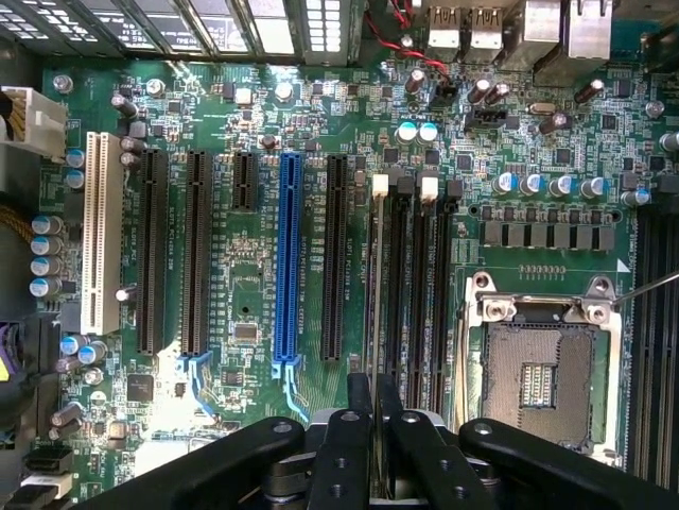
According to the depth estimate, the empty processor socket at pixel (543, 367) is nineteen centimetres from the camera.
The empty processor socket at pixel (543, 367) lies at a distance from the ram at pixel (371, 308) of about eight centimetres.
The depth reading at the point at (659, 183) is nineteen centimetres.
